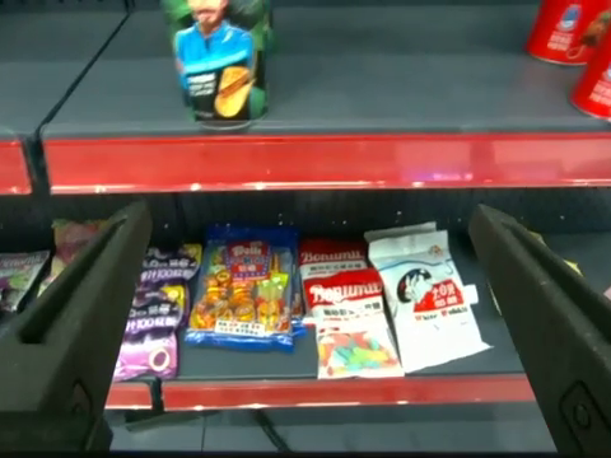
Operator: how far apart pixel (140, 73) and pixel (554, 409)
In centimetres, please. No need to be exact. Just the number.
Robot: 40
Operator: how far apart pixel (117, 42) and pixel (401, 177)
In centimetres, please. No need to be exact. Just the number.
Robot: 34
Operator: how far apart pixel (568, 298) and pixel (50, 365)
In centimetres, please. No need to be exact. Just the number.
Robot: 10
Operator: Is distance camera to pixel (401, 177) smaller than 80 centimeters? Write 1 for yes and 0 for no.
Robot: 1
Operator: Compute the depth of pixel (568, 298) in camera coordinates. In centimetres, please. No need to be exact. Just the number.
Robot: 9
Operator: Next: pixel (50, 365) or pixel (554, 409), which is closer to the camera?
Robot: pixel (50, 365)
